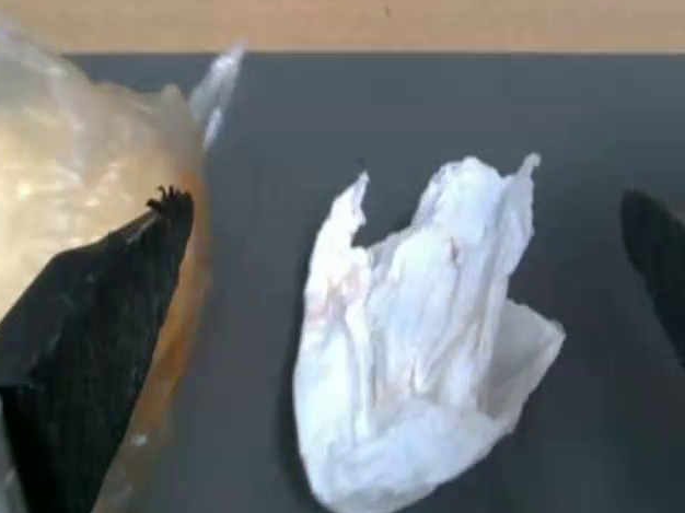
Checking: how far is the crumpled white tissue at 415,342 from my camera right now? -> Looks like 145 mm.
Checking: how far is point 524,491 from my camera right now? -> Looks like 154 mm.
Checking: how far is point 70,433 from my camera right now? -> Looks like 84 mm.
